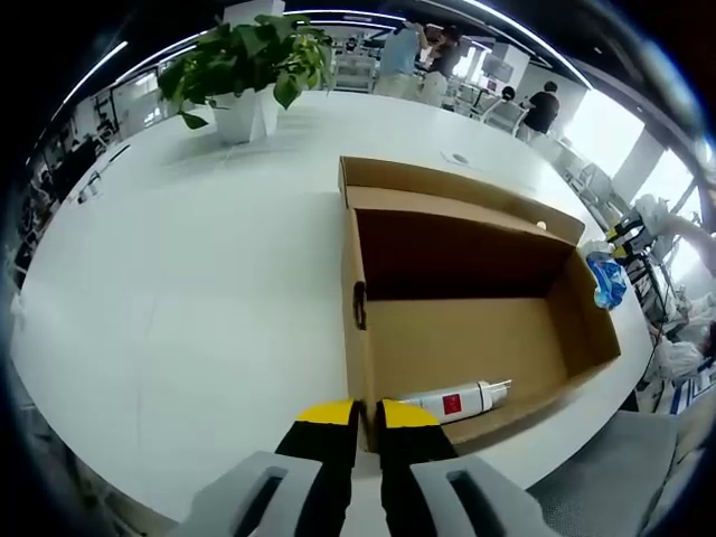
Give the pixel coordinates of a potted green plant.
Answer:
[241, 63]

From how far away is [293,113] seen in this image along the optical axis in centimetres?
48.4

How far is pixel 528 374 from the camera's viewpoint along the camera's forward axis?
0.21 meters

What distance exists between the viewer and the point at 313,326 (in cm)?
20.6

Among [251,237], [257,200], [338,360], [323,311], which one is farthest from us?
[257,200]

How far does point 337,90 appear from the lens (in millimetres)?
2064

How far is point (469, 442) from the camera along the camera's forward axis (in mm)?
169

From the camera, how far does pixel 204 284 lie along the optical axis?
0.21 meters

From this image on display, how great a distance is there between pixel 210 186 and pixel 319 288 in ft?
0.88

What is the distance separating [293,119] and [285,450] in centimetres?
64.8

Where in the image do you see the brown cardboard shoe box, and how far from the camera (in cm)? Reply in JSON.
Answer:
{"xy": [470, 336], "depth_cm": 22.1}

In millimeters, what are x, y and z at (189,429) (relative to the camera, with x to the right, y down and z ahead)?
(-156, 120, 134)

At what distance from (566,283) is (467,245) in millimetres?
183

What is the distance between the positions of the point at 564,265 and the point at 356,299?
0.29m

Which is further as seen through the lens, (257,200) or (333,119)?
(333,119)

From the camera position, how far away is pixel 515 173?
50.6 cm

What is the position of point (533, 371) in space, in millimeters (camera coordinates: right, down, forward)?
(186, 92, 209)

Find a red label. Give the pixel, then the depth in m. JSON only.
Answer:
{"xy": [454, 399], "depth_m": 0.160}

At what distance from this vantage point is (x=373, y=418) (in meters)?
0.10

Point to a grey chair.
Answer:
[628, 470]
